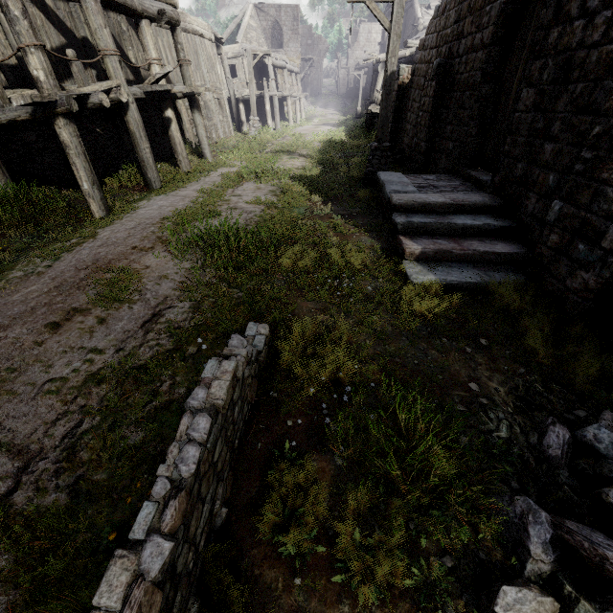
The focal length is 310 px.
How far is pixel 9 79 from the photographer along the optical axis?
331 inches

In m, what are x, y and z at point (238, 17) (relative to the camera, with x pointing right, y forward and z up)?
(-5.83, 26.11, 24.60)

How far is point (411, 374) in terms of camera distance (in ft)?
12.5

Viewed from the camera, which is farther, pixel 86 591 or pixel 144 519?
pixel 86 591

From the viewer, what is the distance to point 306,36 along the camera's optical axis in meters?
57.5

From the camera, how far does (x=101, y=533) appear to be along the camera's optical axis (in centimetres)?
239

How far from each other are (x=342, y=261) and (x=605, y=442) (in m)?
4.16

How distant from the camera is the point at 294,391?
3529 millimetres

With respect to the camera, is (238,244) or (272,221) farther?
(272,221)

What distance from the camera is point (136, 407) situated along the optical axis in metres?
3.21

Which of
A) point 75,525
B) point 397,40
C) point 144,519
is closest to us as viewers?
point 144,519

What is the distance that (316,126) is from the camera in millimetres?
27562

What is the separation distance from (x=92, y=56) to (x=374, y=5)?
8957mm

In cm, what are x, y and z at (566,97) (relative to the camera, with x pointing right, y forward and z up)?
(426, 502, 343)

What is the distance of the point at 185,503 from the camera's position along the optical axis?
6.11 feet

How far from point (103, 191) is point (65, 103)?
3408 mm

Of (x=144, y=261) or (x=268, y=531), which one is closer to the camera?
(x=268, y=531)

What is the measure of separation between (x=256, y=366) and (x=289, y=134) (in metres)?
21.3

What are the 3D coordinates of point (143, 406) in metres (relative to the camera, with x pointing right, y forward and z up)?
(-1.72, 3.24, -1.06)

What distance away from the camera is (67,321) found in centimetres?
431

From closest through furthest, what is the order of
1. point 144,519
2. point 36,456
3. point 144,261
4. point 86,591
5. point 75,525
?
point 144,519 → point 86,591 → point 75,525 → point 36,456 → point 144,261

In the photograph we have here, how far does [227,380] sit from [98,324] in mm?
2832

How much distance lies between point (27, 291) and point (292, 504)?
206 inches
